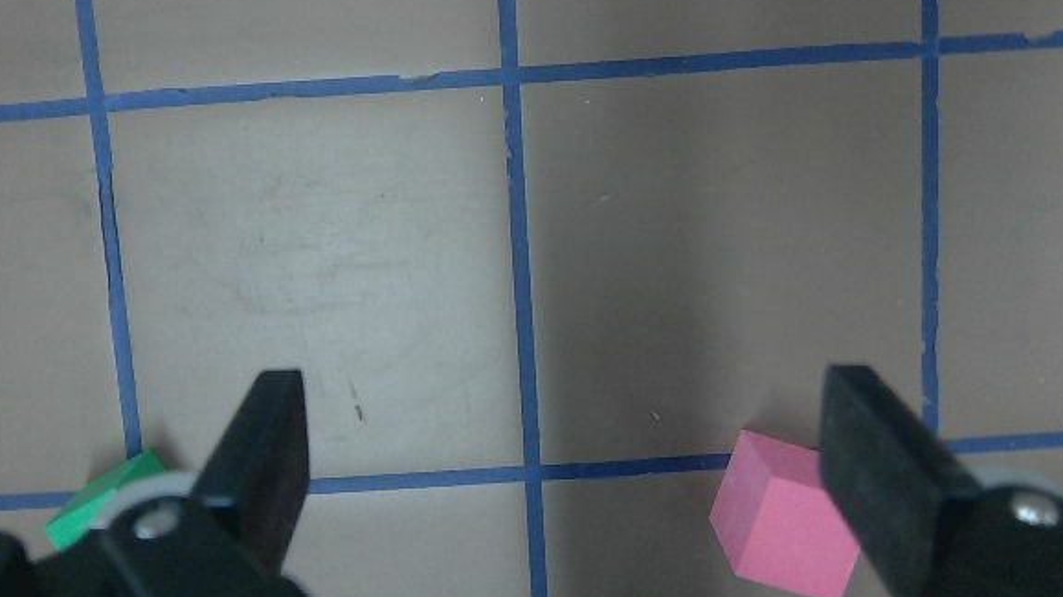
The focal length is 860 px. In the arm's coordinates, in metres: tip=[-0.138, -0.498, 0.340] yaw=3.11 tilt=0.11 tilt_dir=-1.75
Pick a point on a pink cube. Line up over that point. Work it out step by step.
Pink cube: at (783, 531)
Going straight down, the gripper lands at: (526, 188)
Error right in the picture ≈ 0.132 m
Error up in the picture ≈ -0.179 m
Picture right, in the arm's axes = (cos(yaw), sin(yaw)) = (cos(3.11), sin(3.11)) = (-1.000, 0.032)
Picture up, in the arm's axes = (-sin(yaw), cos(yaw)) = (-0.032, -1.000)
Move = error right * picture right + error up * picture up = 0.132 * (-1.000, 0.032) + (-0.179) * (-0.032, -1.000) = (-0.126, 0.183) m
Target = tip + move = (-0.138, -0.498) + (-0.126, 0.183) = (-0.264, -0.315) m
Length of the move = sqrt((-0.126)^2 + 0.183^2) = 0.222 m
Already lined up (within 0.02 m)? 0.222 >= 0.02, so no
